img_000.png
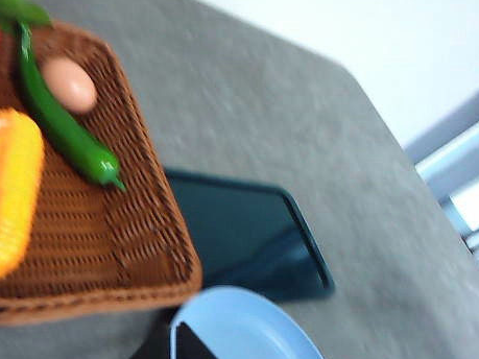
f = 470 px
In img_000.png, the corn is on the left.
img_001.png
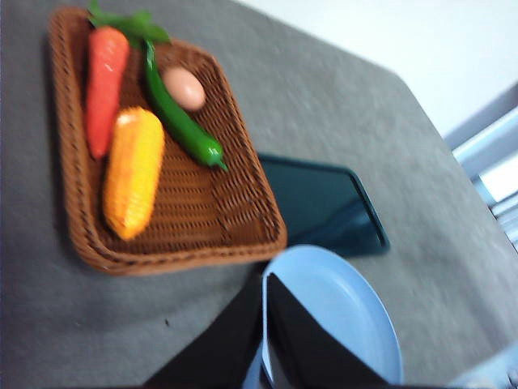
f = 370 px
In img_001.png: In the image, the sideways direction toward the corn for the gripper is left.
